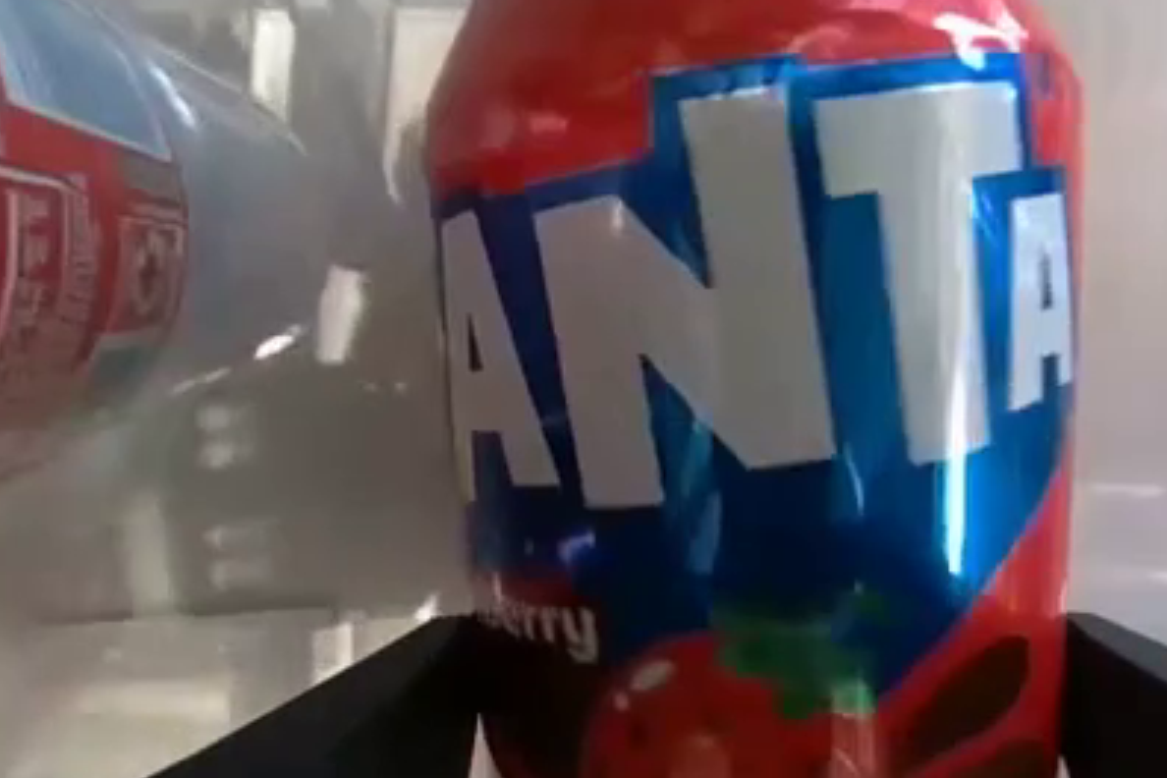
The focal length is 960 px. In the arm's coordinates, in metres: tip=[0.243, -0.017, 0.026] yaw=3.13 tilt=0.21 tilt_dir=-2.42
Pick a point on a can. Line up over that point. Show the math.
Can: pixel (755, 148)
Spot straight below the gripper: (777, 652)
Error right in the image ~ -0.010 m
Error up in the image ~ 0.051 m
Image right, in the arm's axes = (cos(yaw), sin(yaw)) = (cos(3.13), sin(3.13)) = (-1.000, 0.012)
Image up, in the arm's axes = (-sin(yaw), cos(yaw)) = (-0.012, -1.000)
Move = error right * image right + error up * image up = -0.010 * (-1.000, 0.012) + 0.051 * (-0.012, -1.000) = (0.009, -0.051) m
Target = tip + move = (0.243, -0.017) + (0.009, -0.051) = (0.252, -0.068) m
Distance to move = sqrt(0.009**2 + (-0.051)**2) = 0.052 m
Lined up to begin with (within 0.02 m)? 0.052 >= 0.02, so no
